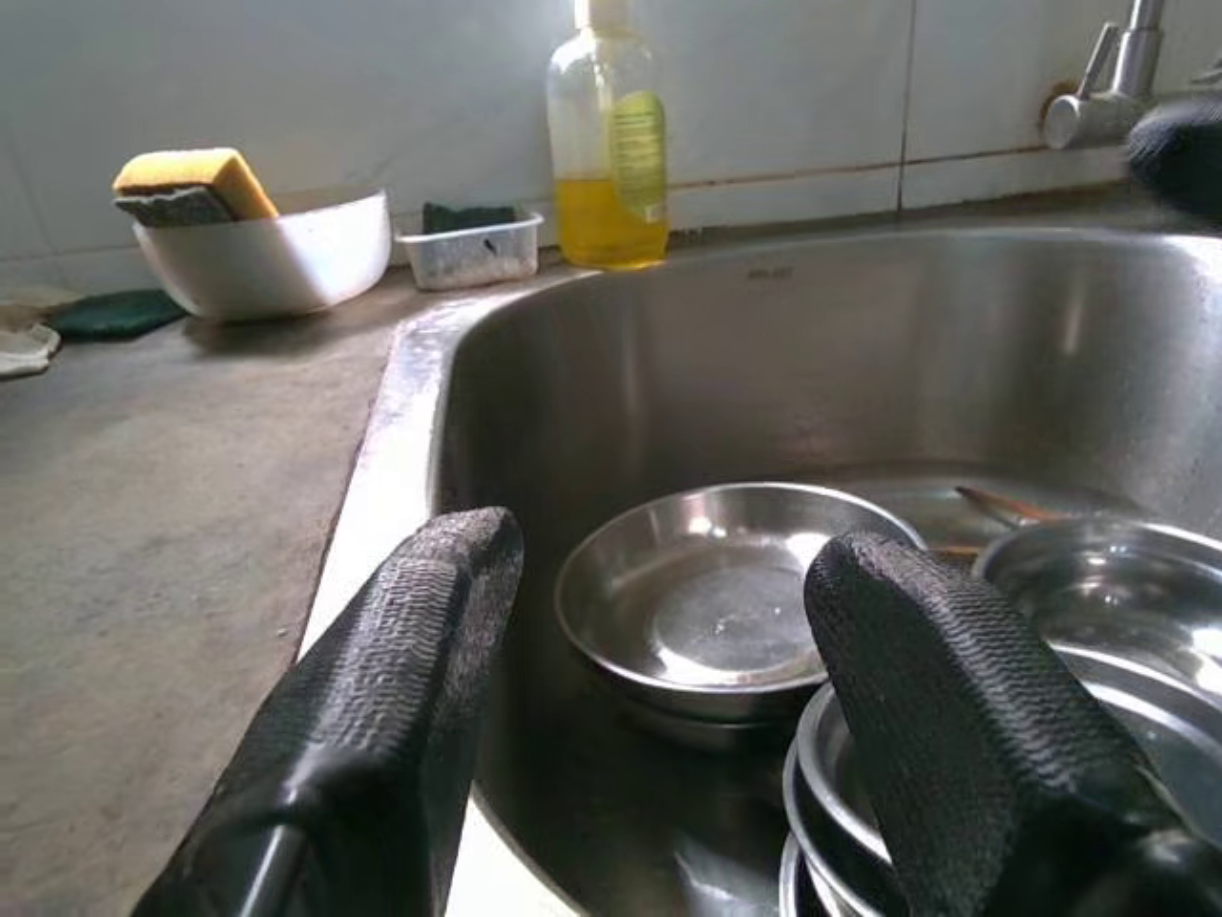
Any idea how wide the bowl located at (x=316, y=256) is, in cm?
approx. 5.1 cm

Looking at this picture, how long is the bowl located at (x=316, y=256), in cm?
approx. 11.9 cm

